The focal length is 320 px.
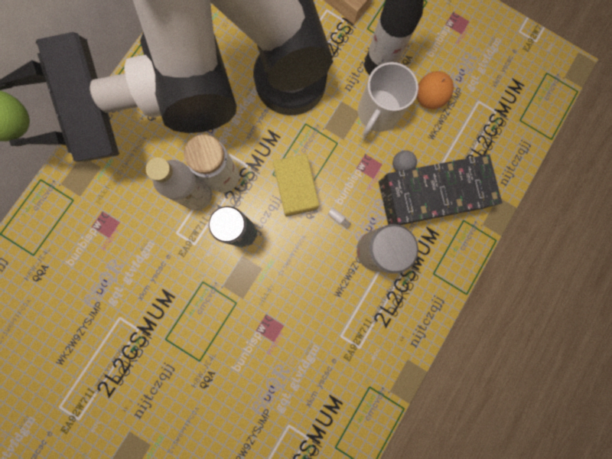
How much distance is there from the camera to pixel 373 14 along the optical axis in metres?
0.628

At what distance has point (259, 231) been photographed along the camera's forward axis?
0.577m

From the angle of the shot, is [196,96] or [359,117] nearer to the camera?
[196,96]

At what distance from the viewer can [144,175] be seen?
22.81 inches

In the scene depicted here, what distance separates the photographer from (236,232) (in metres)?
0.441

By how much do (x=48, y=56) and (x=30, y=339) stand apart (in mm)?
454

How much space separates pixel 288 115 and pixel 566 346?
134.0 cm

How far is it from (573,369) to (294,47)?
1.473 metres

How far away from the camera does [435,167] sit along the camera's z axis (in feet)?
1.770

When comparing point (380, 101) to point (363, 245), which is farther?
point (380, 101)

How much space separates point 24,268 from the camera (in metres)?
0.555

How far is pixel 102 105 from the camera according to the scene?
1.445 feet

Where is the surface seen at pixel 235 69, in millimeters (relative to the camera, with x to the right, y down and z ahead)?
(-135, -304, 606)

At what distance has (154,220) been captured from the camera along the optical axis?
57.2 centimetres

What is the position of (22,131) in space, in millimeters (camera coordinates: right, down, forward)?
(-413, -143, 463)

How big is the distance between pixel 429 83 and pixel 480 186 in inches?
7.92
